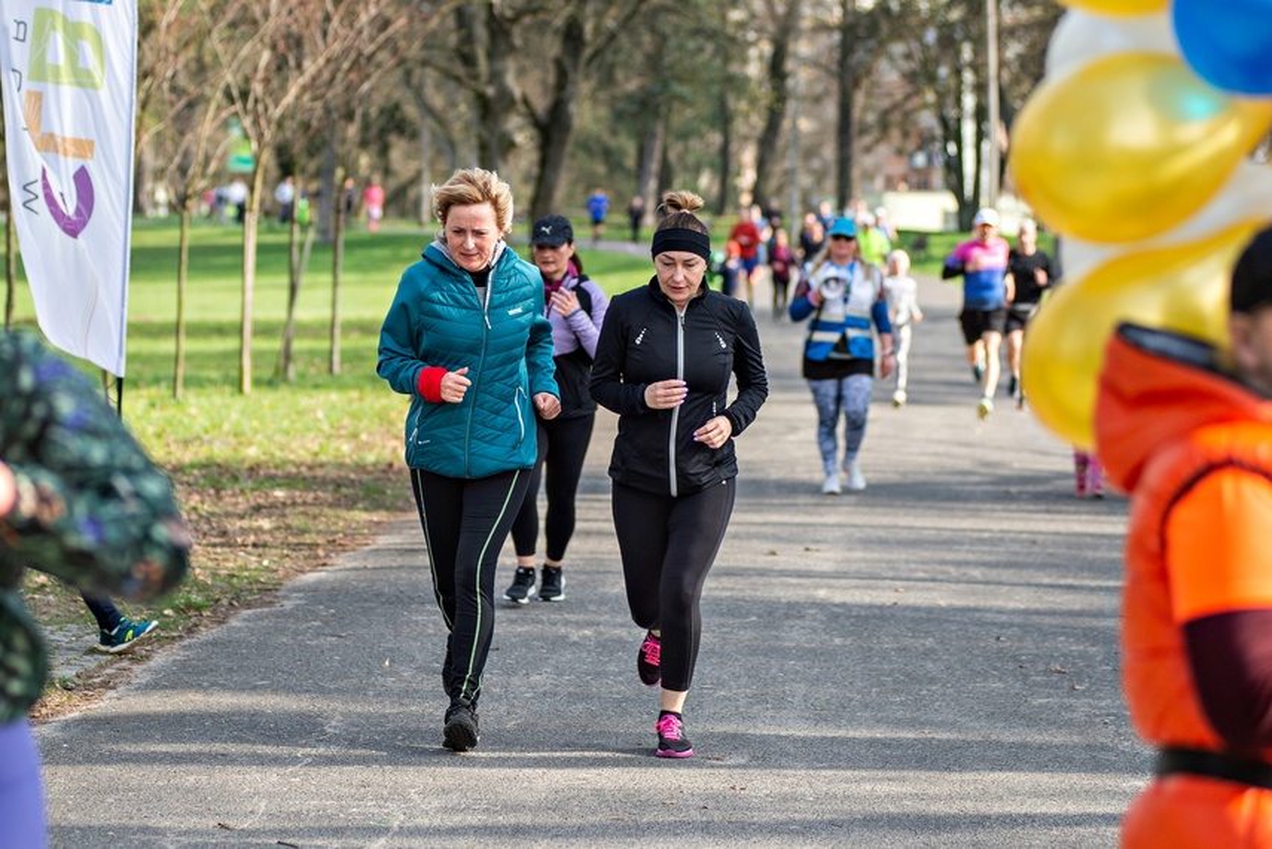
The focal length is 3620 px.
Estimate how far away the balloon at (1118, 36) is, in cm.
573.8
